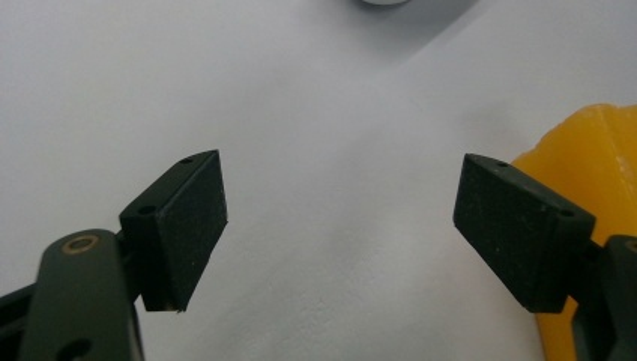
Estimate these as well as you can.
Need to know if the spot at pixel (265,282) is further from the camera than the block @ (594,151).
yes

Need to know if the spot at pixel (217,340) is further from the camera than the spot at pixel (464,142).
no

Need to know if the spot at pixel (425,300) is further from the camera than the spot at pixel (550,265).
yes

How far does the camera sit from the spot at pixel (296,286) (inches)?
approximately 6.5in

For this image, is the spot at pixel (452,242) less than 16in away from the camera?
yes

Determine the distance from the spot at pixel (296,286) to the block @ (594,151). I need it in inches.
approximately 5.5in

